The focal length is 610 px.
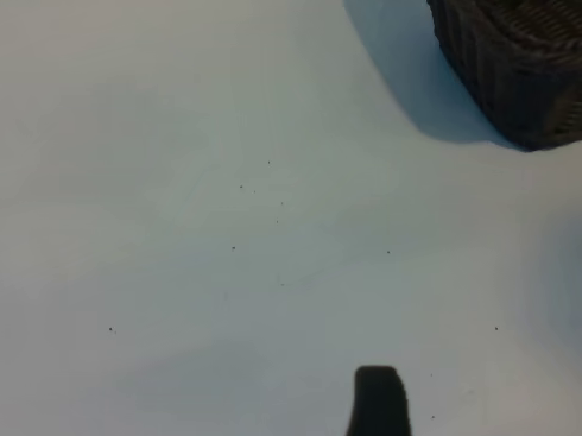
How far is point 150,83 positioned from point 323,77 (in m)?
0.133

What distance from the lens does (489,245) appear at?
1.221ft

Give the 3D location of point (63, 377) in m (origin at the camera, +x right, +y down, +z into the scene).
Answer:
(-0.125, 0.088, 0.344)

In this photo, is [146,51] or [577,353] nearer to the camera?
[577,353]

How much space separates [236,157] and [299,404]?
17.5 cm

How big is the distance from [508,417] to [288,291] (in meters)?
0.135

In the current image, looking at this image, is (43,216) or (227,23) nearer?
(43,216)

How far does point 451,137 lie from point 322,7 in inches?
6.68

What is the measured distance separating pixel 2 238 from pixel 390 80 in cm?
28.9

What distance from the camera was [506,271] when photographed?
14.24 inches

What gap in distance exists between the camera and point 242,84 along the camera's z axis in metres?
0.462

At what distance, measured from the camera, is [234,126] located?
440 millimetres

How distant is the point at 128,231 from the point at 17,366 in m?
0.101

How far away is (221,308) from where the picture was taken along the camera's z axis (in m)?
0.361

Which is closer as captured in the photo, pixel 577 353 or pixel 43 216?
pixel 577 353

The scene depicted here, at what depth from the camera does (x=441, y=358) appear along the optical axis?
0.336 m

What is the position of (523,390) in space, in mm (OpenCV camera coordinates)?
(121, 90, 323)

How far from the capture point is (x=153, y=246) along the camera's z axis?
38.7cm

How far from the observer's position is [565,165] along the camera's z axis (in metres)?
0.401

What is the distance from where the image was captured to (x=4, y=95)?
1.550 ft

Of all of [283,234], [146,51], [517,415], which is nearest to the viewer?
[517,415]

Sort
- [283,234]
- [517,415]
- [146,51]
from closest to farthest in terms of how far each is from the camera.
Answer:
[517,415], [283,234], [146,51]

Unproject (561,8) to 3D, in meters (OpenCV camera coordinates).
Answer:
(0.214, -0.166, 0.485)
